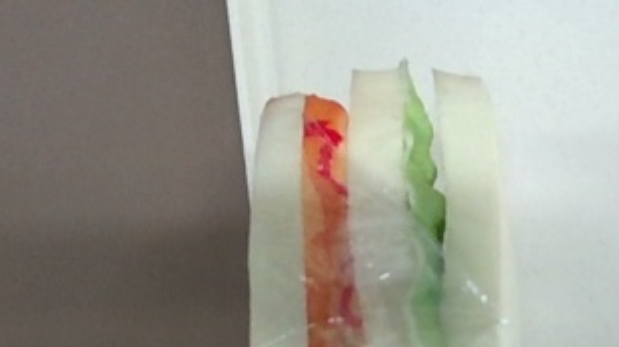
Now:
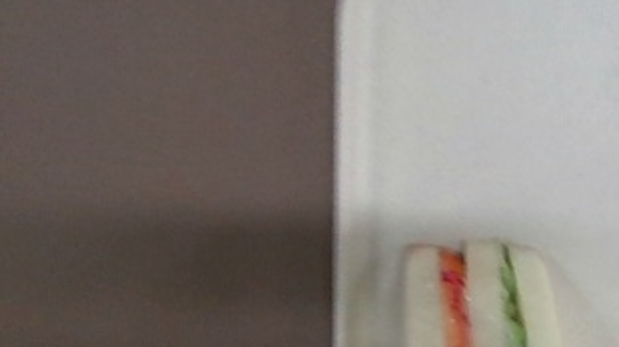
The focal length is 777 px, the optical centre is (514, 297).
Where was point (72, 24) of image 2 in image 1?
out of view
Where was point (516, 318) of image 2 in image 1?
[429, 128]
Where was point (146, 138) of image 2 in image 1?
out of view
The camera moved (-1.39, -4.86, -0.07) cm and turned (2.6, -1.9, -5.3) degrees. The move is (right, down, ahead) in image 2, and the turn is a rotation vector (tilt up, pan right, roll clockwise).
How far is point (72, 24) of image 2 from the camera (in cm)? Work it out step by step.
Match in image 1: out of view, so can't triangulate
Estimated depth ≈ 26.3 cm
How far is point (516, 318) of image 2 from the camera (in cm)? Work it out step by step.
Match in image 1: (429, 128)
Lens distortion: small
Corrected for the turn = (429, 128) rotated by (-2.6, 1.9, 5.3) degrees = (470, 159)
Disparity in y = 159 - 318 = -159 px
Pixels from centre = 159 - 297 = -138 px
Depth = (focal length · move down - pixels from centre · move ahead) / disparity = (777 · (-4.86) - (-138) · (-0.07)) / (-159) = (-3776.22 - 9.66) / (-159) = -3785.88 / (-159) = 23.8 cm
